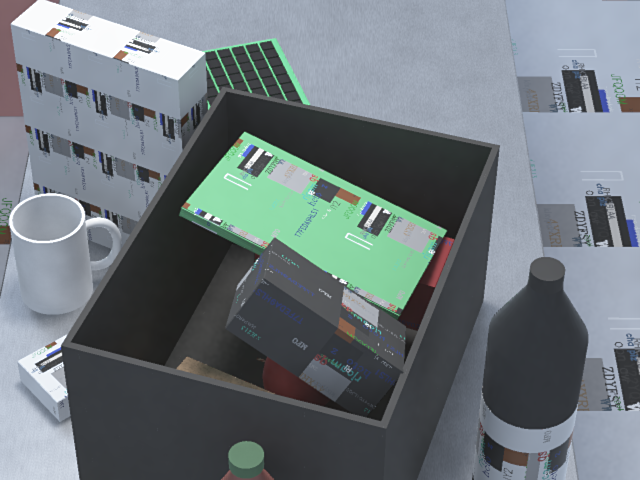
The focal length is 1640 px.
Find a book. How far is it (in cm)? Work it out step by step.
Location: (316, 221)
Edge pixels: (210, 173), (421, 275)
Size in the image = √((421 - 210)² + (275 - 173)²) = 234 px
Physical size ≈ 22.9 cm
Depth = focal length × physical size / size in the image = 1640 × 22.9 / 234 = 160.5 cm
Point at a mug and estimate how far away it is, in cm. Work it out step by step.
Location: (58, 262)
Edge pixels: (24, 301), (80, 206)
Size in the image = √((80 - 24)² + (301 - 206)²) = 110 px
Physical size ≈ 12.3 cm
Depth = focal length × physical size / size in the image = 1640 × 12.3 / 110 = 183.4 cm
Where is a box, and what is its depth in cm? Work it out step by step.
Location: (104, 110)
Edge pixels: (16, 61), (177, 158)
Size in the image = √((177 - 16)² + (158 - 61)²) = 188 px
Physical size ≈ 20.5 cm
Depth = focal length × physical size / size in the image = 1640 × 20.5 / 188 = 178.8 cm
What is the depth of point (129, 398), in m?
1.467
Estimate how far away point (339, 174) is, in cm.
175.0
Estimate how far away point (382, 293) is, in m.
1.552
